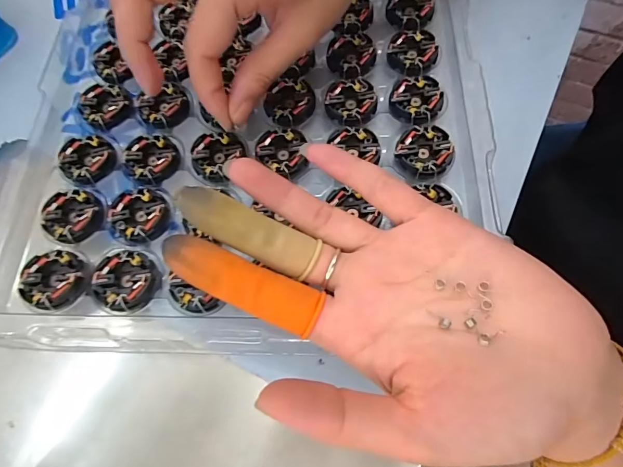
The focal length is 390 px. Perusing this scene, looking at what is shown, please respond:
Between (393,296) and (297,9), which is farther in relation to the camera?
(297,9)

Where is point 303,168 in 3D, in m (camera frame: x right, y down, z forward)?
(-0.005, -0.038, 0.224)

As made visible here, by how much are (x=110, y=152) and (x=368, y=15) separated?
192 mm

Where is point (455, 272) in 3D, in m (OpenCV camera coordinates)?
(0.057, 0.015, 0.153)

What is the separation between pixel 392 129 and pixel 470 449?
0.172 meters

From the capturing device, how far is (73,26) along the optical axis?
0.987 ft

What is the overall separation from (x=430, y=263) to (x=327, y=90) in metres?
0.138

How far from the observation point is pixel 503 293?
5.75 inches

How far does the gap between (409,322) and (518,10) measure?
253 mm

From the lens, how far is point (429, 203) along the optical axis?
165 mm

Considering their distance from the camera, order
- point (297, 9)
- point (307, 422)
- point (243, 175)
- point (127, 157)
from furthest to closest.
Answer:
point (127, 157) > point (297, 9) > point (243, 175) > point (307, 422)

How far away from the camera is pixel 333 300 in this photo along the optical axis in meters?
0.154

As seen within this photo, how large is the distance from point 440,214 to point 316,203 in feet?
0.174

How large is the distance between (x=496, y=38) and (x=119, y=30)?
235 mm

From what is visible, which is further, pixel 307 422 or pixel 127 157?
pixel 127 157

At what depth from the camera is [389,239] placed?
161 mm

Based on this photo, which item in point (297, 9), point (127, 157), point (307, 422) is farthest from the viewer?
point (127, 157)

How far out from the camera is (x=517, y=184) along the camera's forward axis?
228 mm

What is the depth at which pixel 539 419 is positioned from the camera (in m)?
0.124

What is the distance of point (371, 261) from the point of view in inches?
6.14

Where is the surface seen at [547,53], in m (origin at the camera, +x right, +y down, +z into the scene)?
(0.157, -0.119, 0.257)

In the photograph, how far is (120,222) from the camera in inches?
8.43

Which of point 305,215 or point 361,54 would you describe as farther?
point 361,54
